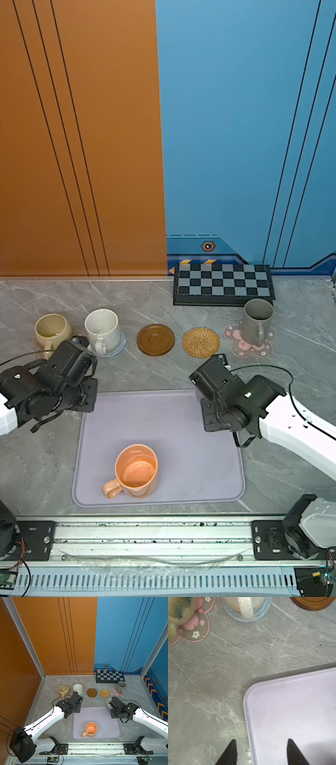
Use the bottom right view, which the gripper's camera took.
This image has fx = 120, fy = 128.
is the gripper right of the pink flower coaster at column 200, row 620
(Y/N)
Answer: Y
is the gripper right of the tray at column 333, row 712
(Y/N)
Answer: N
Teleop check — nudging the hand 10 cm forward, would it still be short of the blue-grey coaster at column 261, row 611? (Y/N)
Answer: Y
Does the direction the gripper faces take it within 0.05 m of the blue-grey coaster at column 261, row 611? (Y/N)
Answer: N
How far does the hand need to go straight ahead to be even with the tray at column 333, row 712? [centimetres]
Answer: 10.9
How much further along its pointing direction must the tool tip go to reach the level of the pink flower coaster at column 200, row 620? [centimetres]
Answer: 20.4
